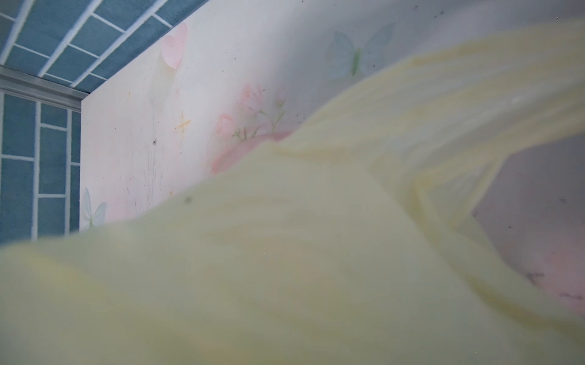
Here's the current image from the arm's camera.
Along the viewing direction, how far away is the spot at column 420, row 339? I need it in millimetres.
109mm.
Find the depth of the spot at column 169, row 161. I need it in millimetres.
250mm.
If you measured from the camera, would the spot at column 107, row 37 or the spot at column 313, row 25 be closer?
The spot at column 313, row 25.
